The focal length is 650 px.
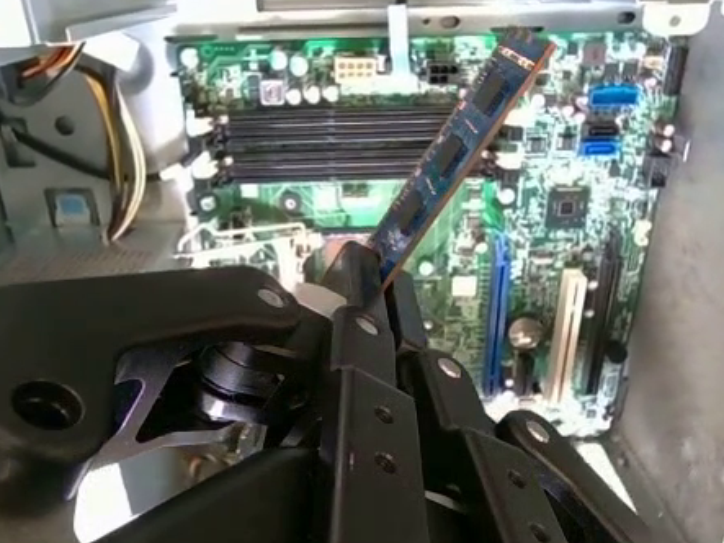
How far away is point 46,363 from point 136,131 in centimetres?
28.5

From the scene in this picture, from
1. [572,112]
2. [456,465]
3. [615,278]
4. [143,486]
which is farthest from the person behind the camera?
[615,278]

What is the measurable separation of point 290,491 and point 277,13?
0.921 ft

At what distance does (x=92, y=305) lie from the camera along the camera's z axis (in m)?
0.086

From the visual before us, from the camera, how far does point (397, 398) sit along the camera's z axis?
0.326 ft

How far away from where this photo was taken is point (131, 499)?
24.8cm

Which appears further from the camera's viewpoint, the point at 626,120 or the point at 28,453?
the point at 626,120

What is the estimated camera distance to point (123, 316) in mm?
87

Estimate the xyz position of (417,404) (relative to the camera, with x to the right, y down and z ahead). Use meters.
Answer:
(0.010, 0.024, 0.115)

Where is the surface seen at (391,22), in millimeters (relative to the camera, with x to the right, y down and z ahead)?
(13, -111, 294)

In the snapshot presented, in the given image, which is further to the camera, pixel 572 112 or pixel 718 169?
pixel 572 112

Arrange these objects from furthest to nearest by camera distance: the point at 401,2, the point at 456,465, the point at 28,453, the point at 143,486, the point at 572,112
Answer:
the point at 572,112, the point at 401,2, the point at 143,486, the point at 456,465, the point at 28,453

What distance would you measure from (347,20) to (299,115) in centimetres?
5.0

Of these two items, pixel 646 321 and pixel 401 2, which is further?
pixel 646 321

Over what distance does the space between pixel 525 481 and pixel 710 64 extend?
11.00 inches

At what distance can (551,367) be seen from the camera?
384mm

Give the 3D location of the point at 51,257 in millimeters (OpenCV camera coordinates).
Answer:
(-155, -7, 318)

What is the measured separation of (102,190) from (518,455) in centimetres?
30.5

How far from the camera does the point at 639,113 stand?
329mm

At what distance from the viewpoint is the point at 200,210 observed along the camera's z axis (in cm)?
34.2

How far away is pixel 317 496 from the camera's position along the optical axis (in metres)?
0.078

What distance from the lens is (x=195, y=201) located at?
347 mm
